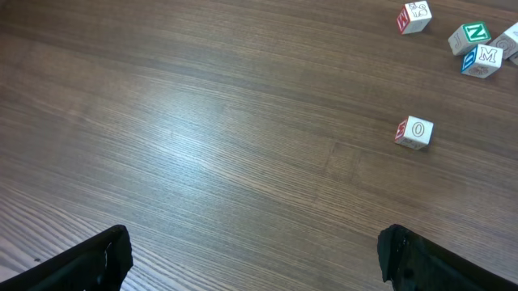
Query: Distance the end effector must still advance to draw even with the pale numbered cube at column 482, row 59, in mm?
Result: 299 mm
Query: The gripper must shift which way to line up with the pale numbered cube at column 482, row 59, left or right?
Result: right
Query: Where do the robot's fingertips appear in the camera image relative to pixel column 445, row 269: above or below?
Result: above
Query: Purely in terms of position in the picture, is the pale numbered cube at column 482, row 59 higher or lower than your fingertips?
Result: higher
